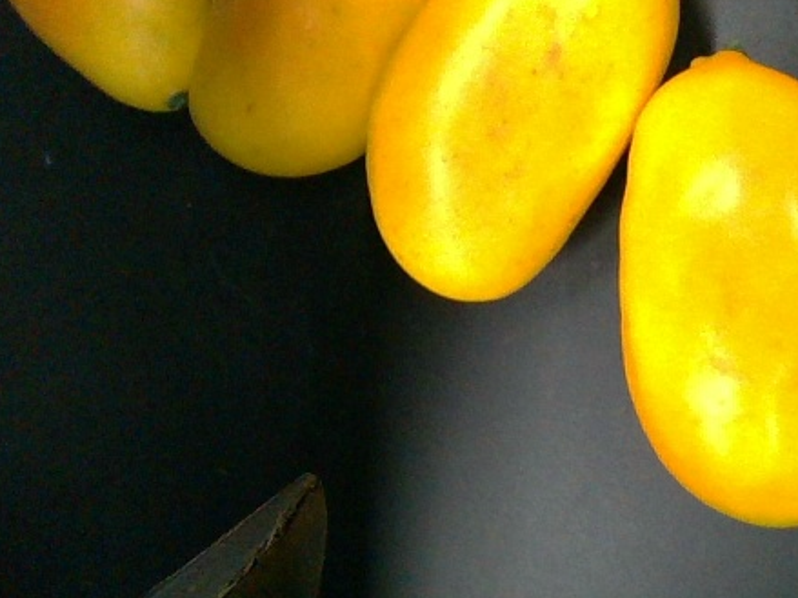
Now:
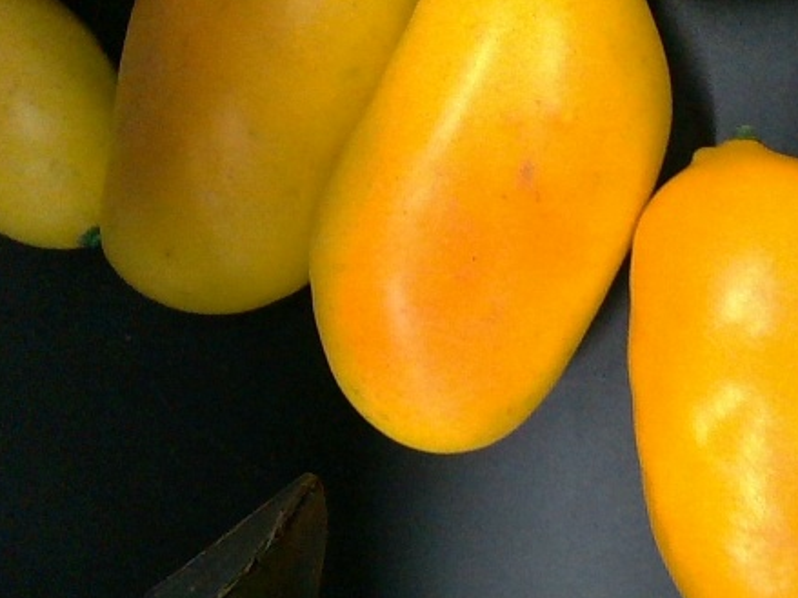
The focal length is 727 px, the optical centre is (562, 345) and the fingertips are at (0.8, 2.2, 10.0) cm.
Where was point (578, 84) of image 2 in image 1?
out of view
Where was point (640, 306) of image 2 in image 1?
[635, 183]
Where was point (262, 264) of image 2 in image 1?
[327, 129]
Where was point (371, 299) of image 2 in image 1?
[416, 150]
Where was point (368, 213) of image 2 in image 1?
[421, 79]
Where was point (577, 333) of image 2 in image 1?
[583, 203]
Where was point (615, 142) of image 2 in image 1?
[628, 39]
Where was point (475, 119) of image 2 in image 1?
[518, 6]
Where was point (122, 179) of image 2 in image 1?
[216, 44]
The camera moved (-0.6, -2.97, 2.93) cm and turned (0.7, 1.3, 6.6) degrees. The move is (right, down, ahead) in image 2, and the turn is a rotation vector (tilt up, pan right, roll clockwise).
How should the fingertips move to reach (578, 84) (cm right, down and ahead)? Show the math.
Same point in image 1: out of view, so can't triangulate
Estimated depth ≈ 13.0 cm
Right of the camera = (x − centre x) × depth / focal length = (578 − 562) × 13.0 / 727 = 0.3 cm
Down from the camera = (y − centre y) × depth / focal length = (84 − 345) × 13.0 / 727 = -4.7 cm
Offset = (right, down, depth) − fingertips = (0.3, -4.7, 13.0) − (0.8, 2.2, 10.0) = (-0.5, -6.9, 3.0) cm
Between the fingers? no
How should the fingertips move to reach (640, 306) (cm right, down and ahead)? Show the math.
Same point in image 1: (635, 183)
Lens distortion: small
Without the rotation = (635, 183) rotated by (-0.7, -1.3, -6.6) degrees = (600, 186)
Shift in y = 186 − 306 = -120 px
Pixels from centre = 186 − 345 = -159 px
Depth = (focal length × move down − pixels from centre × move ahead) / shift = (727 × (-2.97) − (-159) × 2.93) / (-120) = (-2159.19 − (-465.87)) / (-120) = -1693.32 / (-120) = 14.1 cm
Right of the camera = (x − centre x) × depth / focal length = (640 − 562) × 14.1 / 727 = 1.5 cm
Down from the camera = (y − centre y) × depth / focal length = (306 − 345) × 14.1 / 727 = -0.8 cm
Offset = (right, down, depth) − fingertips = (1.5, -0.8, 14.1) − (0.8, 2.2, 10.0) = (0.7, -3.0, 4.1) cm
Between the fingers? no
